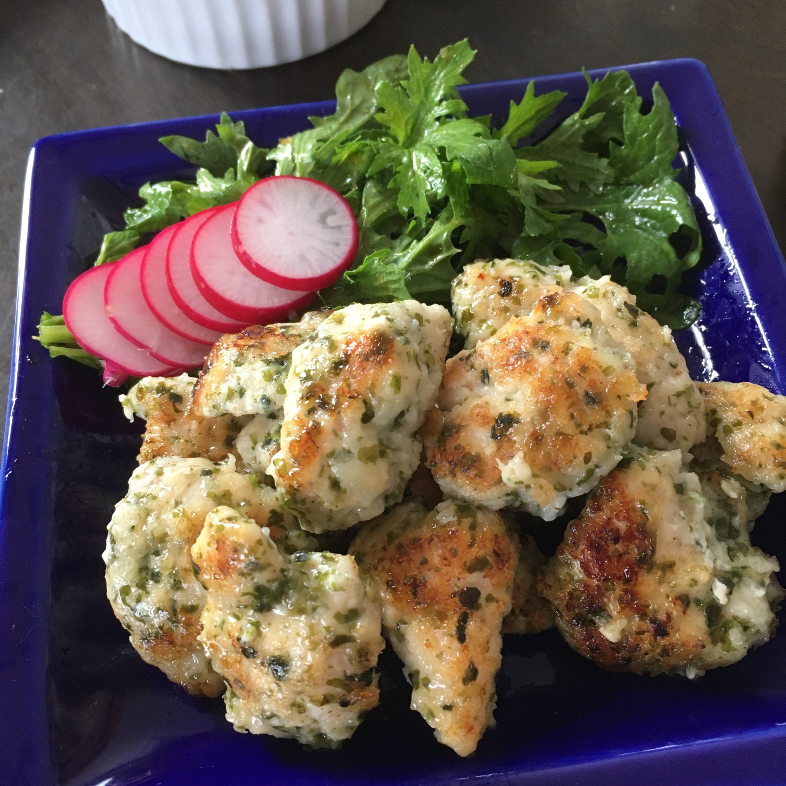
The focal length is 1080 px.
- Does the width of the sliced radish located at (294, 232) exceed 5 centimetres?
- no
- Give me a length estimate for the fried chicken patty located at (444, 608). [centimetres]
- 5.3 centimetres
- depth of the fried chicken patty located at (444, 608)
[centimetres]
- 22.5 centimetres
